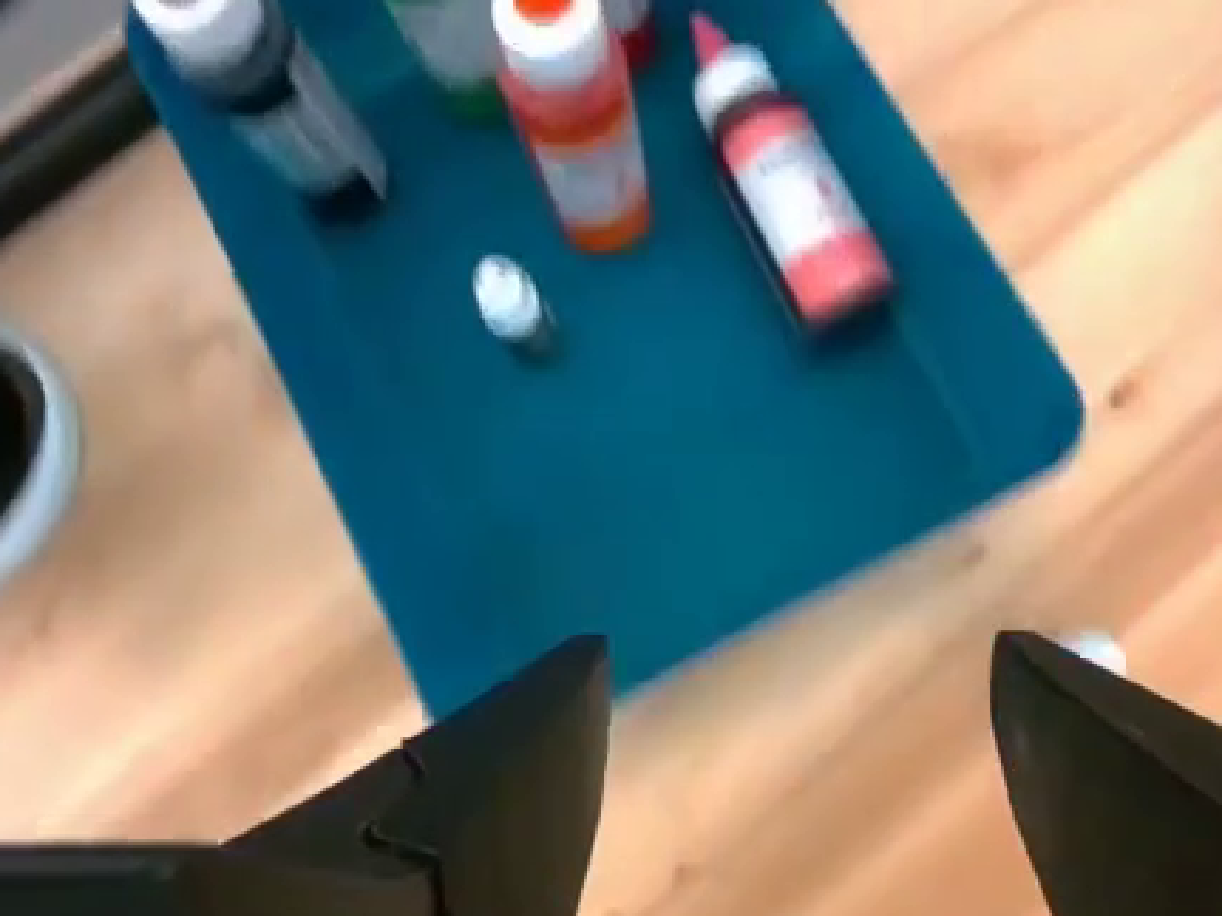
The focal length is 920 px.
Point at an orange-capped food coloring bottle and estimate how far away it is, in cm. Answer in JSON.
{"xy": [562, 80], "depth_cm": 23.5}
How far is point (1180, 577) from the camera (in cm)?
29.5
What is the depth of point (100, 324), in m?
0.322
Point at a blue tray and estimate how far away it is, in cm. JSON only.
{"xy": [625, 494], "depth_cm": 30.5}
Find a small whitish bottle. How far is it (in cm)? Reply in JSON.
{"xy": [236, 46], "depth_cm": 24.4}
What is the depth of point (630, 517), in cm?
30.4
